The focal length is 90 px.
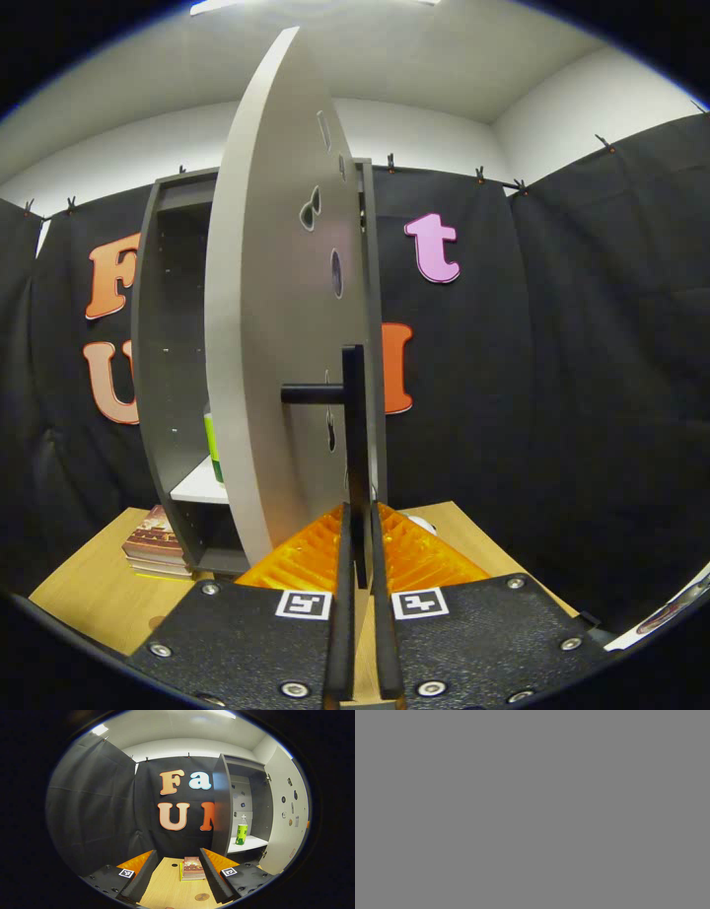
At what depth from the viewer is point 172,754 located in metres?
1.04

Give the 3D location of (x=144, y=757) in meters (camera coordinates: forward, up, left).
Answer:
(1.044, 0.928, 0.494)

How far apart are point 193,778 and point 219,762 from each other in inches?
17.36

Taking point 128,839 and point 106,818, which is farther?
point 128,839

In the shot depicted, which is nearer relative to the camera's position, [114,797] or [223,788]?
[223,788]

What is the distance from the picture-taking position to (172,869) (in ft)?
2.05

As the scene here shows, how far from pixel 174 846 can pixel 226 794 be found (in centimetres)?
77.9

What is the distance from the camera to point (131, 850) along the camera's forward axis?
2.443ft

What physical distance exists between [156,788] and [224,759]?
29.60 inches

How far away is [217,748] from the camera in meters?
1.06

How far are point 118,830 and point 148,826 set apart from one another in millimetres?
389

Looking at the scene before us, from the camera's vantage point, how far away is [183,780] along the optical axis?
2.922ft

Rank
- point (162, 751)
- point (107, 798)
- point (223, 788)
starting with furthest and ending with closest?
point (162, 751) → point (107, 798) → point (223, 788)

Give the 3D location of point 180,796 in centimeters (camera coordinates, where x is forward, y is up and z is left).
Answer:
(88.7, 16.1, -3.0)

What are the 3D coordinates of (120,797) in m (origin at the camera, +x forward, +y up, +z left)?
(0.694, 0.145, 0.526)

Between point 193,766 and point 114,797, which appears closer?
point 114,797

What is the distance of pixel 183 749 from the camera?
3.534ft

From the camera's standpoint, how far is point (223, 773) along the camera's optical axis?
1.379ft

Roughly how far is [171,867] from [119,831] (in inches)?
23.48

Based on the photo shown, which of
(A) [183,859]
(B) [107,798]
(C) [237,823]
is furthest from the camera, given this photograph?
(A) [183,859]

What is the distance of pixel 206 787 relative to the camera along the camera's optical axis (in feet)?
2.74

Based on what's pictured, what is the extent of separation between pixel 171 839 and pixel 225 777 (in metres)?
0.82

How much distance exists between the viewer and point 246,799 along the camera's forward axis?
59.4 centimetres
